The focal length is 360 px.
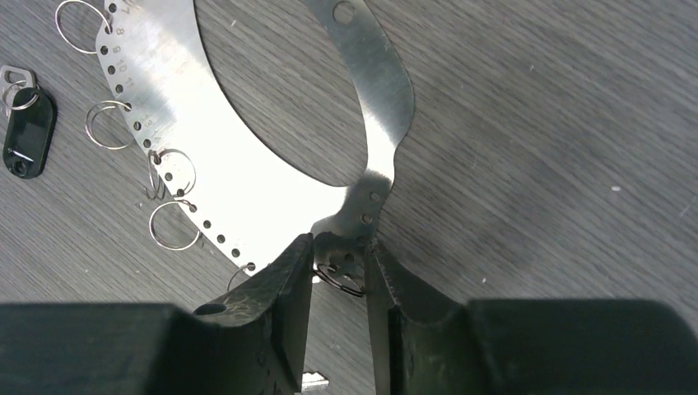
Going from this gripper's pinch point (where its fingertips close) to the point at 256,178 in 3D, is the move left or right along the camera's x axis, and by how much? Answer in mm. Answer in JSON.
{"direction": "left", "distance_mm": 37}

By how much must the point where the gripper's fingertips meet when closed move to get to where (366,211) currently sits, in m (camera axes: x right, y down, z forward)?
(0.012, -0.014, 0.001)

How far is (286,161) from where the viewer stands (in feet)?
0.51

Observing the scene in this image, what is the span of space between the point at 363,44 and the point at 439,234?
0.08 metres

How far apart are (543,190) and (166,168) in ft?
0.54

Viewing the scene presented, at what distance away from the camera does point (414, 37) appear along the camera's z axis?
5.41 inches

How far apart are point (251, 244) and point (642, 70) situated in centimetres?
16.6

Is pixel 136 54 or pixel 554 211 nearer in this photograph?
pixel 554 211

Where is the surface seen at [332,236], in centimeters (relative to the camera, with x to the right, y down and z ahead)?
(-0.5, 1.5, 15.5)

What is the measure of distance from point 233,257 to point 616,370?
0.16m

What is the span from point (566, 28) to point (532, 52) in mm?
13

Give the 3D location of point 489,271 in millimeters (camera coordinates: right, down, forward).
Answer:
(58, 28, 143)

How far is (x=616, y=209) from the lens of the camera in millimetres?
130

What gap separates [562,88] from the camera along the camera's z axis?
0.13m

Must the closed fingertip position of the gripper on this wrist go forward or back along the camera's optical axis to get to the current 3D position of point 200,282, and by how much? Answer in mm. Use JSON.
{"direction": "forward", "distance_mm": 24}

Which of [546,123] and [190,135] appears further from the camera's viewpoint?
[190,135]

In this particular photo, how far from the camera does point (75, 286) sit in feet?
0.63

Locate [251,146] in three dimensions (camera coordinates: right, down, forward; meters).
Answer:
(-0.041, -0.024, 0.158)

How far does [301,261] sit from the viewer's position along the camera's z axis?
0.372ft

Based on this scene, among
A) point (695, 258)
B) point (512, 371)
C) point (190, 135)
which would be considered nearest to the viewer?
point (512, 371)

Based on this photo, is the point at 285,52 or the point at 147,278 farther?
the point at 147,278

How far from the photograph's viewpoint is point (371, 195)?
0.15m

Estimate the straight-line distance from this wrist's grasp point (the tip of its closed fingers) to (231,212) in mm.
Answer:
53

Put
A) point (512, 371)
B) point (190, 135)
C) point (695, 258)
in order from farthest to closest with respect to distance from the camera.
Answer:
point (190, 135) > point (695, 258) > point (512, 371)

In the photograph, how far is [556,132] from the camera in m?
0.13

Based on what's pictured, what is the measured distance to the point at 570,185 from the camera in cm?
13.2
